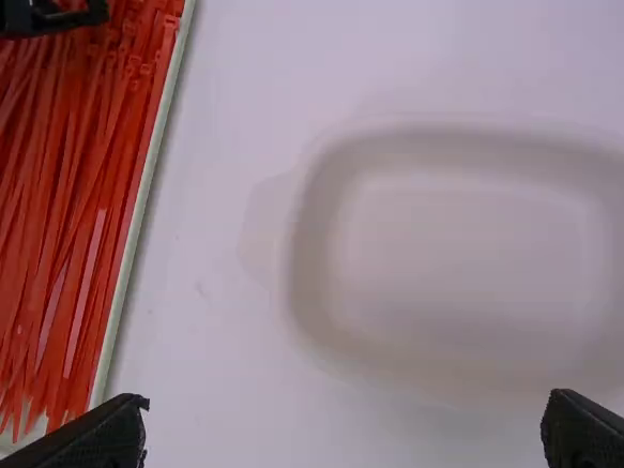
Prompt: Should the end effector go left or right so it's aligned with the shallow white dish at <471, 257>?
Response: right

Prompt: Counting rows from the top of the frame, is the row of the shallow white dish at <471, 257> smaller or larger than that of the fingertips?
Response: smaller

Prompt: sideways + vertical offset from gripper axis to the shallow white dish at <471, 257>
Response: 7.3 cm right and 3.2 cm down

